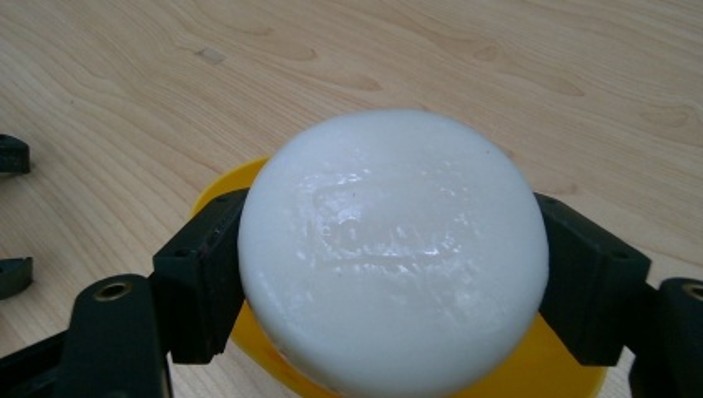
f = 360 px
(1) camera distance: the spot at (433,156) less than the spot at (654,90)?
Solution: Yes
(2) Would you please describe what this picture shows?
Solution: A black gripper is holding a glossy, rounded white object above something yellow on a surface with a light wood-grain pattern.
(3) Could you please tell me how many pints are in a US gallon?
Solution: Eight pints.
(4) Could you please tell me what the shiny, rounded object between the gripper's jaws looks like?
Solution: It looks like a smooth white bar of soap with a faint rectangular mark on top.
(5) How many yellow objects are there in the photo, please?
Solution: Just one.
